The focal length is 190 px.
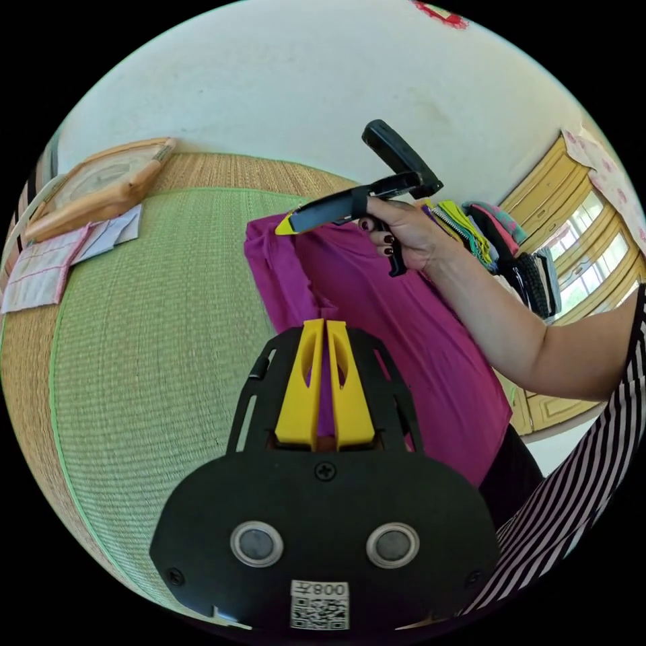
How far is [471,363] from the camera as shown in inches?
16.23

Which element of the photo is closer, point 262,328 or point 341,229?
point 262,328

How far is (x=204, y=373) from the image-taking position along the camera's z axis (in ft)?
0.610

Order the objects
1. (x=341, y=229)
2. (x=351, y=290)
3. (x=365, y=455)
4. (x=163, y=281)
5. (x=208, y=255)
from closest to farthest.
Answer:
(x=365, y=455), (x=163, y=281), (x=208, y=255), (x=351, y=290), (x=341, y=229)

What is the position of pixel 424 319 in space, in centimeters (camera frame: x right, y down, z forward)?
(23.0, -2.4, 40.9)

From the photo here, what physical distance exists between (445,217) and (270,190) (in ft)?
2.970

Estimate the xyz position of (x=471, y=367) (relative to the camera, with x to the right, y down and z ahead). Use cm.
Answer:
(37.8, 9.8, 40.5)

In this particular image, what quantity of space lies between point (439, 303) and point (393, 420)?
0.517 meters

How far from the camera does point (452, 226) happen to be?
780 mm

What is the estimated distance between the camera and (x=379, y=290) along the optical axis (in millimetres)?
380

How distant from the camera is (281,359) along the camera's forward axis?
0.092 m

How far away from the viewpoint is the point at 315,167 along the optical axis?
0.604m

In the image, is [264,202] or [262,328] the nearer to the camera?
[262,328]

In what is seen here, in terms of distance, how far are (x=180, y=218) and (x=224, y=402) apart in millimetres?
337

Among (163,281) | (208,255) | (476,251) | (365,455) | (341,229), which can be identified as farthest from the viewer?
(476,251)

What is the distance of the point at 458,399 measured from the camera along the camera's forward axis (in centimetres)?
33.3

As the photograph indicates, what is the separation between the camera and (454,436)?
0.284m

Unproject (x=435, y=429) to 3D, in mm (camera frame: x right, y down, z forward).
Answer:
(193, 177, 276)

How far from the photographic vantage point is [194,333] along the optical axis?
0.653ft

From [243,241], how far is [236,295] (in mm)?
118

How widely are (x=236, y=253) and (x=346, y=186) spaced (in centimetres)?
59.9

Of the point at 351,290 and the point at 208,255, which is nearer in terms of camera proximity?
the point at 208,255

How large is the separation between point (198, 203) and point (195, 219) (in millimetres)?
59
